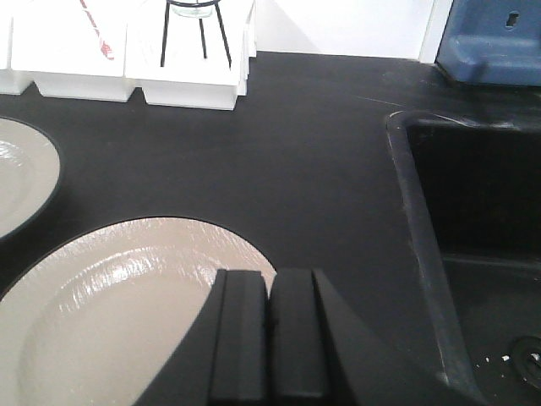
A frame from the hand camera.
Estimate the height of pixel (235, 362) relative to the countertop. 0.242 m
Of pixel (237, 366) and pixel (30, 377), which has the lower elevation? pixel (30, 377)
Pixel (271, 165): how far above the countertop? 0.000 m
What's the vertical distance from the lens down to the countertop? 0.322 m
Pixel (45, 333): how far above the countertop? 0.033 m
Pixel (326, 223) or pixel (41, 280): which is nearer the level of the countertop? pixel (326, 223)
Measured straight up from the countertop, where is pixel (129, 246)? 0.041 m
